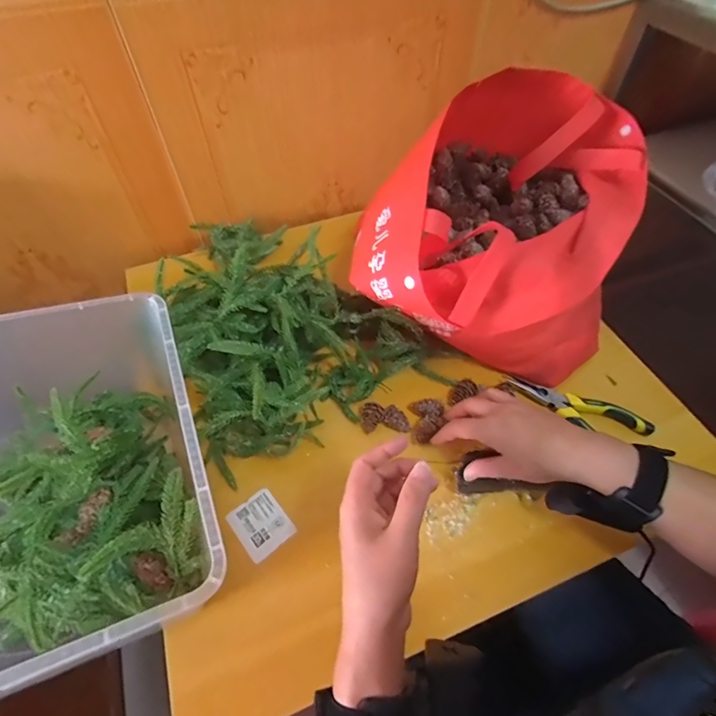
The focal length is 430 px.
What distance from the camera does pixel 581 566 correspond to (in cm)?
41.2

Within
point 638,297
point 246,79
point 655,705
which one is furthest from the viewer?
point 638,297

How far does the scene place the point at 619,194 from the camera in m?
0.492

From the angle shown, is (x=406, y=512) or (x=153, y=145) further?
(x=153, y=145)

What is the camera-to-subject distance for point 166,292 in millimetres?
492

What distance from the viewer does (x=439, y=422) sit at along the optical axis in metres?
0.474

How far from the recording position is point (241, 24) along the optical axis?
493 mm

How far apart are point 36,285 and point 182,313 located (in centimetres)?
32.5

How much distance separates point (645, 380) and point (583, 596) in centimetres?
26.0

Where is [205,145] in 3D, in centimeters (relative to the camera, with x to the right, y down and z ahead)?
(-20.5, -28.5, 58.3)

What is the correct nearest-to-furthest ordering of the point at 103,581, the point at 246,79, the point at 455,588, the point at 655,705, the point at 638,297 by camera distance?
the point at 655,705
the point at 103,581
the point at 455,588
the point at 246,79
the point at 638,297

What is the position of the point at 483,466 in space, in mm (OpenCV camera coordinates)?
(120, 104, 416)

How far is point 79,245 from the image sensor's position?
0.632m

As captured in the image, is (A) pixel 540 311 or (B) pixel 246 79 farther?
(B) pixel 246 79

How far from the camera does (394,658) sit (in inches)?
10.41

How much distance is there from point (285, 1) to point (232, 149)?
18.2cm

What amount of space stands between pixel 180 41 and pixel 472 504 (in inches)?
23.59

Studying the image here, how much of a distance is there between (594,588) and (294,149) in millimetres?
662

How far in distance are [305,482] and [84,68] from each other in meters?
0.514

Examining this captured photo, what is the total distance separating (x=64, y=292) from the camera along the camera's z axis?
26.42 inches

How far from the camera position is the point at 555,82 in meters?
0.487

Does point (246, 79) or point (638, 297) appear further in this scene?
point (638, 297)

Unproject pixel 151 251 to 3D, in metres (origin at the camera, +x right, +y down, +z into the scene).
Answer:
(-0.322, -0.167, 0.679)
